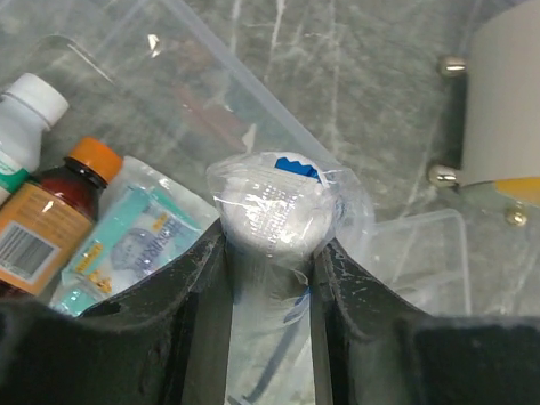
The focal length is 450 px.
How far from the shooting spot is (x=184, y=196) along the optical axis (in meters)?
0.329

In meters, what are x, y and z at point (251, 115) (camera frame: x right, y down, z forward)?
(-0.010, -0.048, 0.247)

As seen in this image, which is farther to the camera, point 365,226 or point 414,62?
point 414,62

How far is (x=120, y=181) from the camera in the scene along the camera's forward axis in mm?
303

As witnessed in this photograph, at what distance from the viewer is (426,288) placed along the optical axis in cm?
47.6

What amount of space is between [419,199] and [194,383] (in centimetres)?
42.9

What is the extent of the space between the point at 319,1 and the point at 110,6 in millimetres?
228

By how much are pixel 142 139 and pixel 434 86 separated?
0.332 metres

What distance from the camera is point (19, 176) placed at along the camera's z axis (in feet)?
0.797

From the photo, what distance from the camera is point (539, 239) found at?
0.609 metres

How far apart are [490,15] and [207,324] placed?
60.2 centimetres

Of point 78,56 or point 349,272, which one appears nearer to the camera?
point 349,272

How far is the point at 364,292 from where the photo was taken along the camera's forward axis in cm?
8.6

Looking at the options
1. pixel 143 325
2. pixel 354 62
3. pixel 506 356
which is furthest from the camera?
pixel 354 62

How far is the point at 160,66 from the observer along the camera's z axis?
319 mm

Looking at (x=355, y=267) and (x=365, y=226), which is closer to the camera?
(x=355, y=267)

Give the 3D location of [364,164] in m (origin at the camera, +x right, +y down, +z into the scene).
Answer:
(0.092, -0.037, 0.427)

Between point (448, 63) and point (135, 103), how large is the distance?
34.4 cm

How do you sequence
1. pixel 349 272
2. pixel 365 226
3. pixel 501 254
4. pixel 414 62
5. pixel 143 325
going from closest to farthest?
pixel 143 325, pixel 349 272, pixel 365 226, pixel 414 62, pixel 501 254

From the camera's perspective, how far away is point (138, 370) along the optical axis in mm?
54

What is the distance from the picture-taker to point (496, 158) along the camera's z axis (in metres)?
0.384

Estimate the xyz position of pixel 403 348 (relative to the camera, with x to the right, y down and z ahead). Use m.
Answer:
(0.011, 0.013, 0.038)

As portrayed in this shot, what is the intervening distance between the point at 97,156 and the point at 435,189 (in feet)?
1.176
